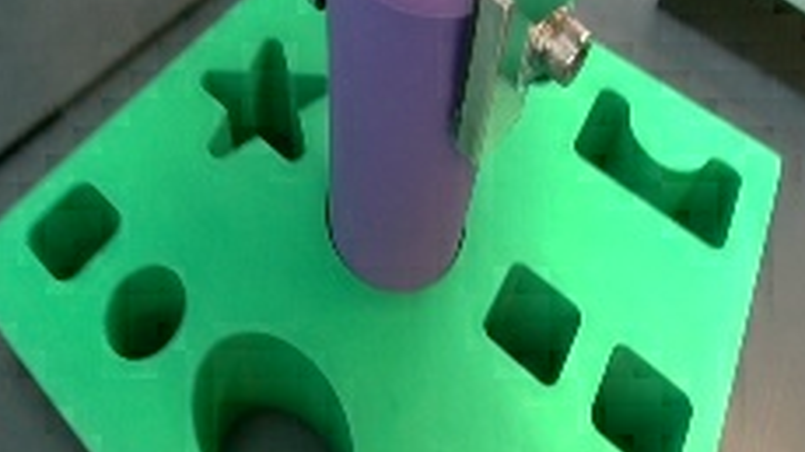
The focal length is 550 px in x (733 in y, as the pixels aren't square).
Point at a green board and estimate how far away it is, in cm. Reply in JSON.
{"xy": [544, 422], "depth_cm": 17.1}
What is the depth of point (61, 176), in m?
0.21
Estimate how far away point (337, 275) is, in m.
0.19
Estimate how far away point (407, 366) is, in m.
0.18
